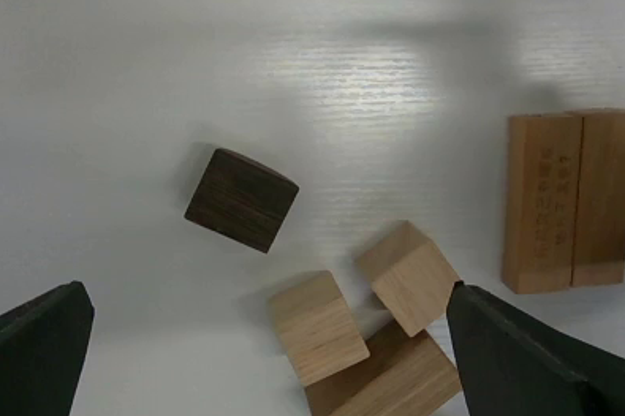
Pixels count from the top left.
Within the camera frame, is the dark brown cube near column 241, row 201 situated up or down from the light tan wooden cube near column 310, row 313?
up

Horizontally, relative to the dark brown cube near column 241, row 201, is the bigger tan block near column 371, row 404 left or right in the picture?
right

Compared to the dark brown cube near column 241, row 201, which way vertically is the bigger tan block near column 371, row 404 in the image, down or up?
down

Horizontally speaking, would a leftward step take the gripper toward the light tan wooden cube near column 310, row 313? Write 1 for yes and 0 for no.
0

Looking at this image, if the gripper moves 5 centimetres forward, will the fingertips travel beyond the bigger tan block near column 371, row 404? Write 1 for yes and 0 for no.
1

